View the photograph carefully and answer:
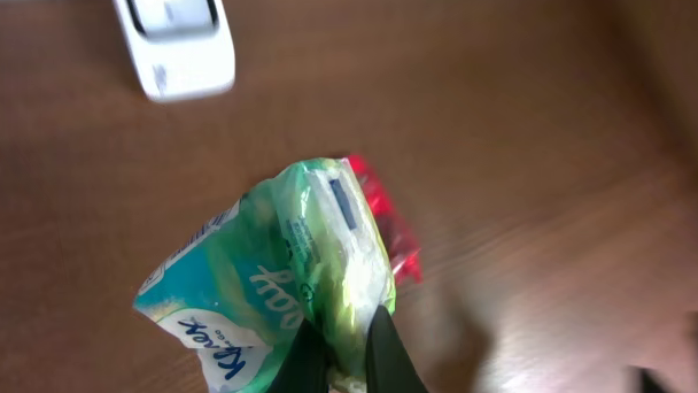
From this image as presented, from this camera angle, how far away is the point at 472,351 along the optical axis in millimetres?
437

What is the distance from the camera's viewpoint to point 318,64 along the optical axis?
0.469m

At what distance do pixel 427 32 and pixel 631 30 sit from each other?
50.9 centimetres

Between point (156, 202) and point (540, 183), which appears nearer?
point (156, 202)

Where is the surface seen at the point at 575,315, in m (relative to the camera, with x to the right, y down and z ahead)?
(0.312, 0.164, 0.505)

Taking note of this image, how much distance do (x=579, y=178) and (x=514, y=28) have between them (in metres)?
0.273

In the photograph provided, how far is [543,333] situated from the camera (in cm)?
47.9

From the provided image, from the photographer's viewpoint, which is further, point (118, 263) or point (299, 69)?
point (299, 69)

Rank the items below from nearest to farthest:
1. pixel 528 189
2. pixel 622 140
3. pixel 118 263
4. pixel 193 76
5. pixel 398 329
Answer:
pixel 118 263 → pixel 193 76 → pixel 398 329 → pixel 528 189 → pixel 622 140

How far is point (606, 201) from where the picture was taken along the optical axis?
0.588 meters

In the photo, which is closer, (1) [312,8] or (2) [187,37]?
(2) [187,37]

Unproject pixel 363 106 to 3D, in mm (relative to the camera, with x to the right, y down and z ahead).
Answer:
(18, -115, 475)

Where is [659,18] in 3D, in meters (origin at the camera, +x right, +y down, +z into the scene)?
(0.602, -0.344, 0.711)

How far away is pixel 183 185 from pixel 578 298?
1.740 feet

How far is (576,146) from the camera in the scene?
598 mm

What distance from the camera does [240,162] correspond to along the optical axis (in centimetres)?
40.2

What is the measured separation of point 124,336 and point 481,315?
38.3 cm

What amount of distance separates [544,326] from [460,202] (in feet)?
0.644

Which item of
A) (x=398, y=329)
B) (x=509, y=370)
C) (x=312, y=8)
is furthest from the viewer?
(x=312, y=8)

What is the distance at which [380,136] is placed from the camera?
472 millimetres

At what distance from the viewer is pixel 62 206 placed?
33.5 centimetres

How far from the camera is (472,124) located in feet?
1.741

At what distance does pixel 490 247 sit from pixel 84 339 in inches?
17.65
